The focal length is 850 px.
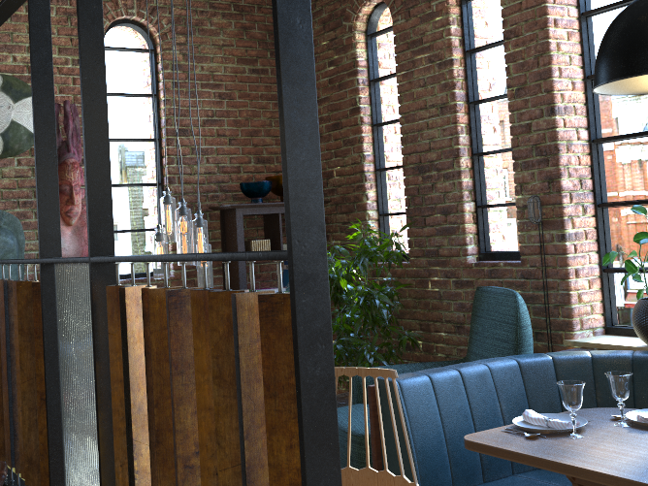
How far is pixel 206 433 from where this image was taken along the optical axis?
1276mm

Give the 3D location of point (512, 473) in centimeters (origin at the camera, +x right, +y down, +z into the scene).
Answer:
(81, 98, 381)

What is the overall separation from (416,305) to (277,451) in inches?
175

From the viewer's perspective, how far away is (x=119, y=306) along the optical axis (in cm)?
149

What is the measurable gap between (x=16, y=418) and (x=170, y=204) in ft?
6.48

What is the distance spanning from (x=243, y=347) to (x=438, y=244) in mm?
4219

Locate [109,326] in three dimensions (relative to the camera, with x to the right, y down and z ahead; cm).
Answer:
(-40, 16, 158)

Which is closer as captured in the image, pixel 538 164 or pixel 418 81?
pixel 538 164

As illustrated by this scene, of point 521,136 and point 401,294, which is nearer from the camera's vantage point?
point 521,136

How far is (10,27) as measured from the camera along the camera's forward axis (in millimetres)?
5167

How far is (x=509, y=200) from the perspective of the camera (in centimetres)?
498

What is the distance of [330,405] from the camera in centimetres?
105

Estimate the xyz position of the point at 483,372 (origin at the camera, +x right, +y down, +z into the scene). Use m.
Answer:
(0.69, 0.56, 3.84)

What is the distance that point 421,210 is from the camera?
5388 mm

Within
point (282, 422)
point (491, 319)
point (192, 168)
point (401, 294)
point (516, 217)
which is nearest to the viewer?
point (282, 422)

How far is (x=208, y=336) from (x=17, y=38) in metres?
4.54

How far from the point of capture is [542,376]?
396 centimetres

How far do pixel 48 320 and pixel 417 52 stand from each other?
3.86m

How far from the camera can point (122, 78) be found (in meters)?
5.72

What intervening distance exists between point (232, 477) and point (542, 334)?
12.1ft

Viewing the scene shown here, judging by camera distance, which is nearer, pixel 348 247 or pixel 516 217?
pixel 516 217

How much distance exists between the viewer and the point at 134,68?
18.9 ft

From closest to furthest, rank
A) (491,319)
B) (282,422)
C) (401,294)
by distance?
1. (282,422)
2. (491,319)
3. (401,294)
